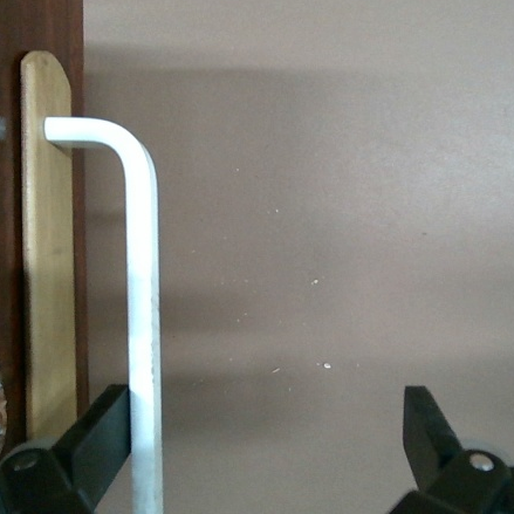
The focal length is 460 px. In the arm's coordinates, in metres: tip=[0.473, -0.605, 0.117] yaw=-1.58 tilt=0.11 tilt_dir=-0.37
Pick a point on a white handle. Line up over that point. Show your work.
White handle: at (69, 132)
Where the gripper would land: (275, 338)
Gap right in the picture ~ -0.060 m
Gap up in the picture ~ 0.095 m
Picture right, in the arm's axes = (cos(yaw), sin(yaw)) = (cos(-1.58), sin(-1.58)) = (-0.009, -1.000)
Picture up, in the arm's axes = (-sin(yaw), cos(yaw)) = (1.000, -0.009)
Move = gap right * picture right + gap up * picture up = -0.060 * (-0.009, -1.000) + 0.095 * (1.000, -0.009) = (0.096, 0.059) m
New position = tip + move = (0.473, -0.605) + (0.096, 0.059) = (0.569, -0.546) m
Length of the move = sqrt(0.096**2 + 0.059**2) = 0.113 m
Lined up before the move (within 0.02 m)? 0.113 >= 0.02, so no
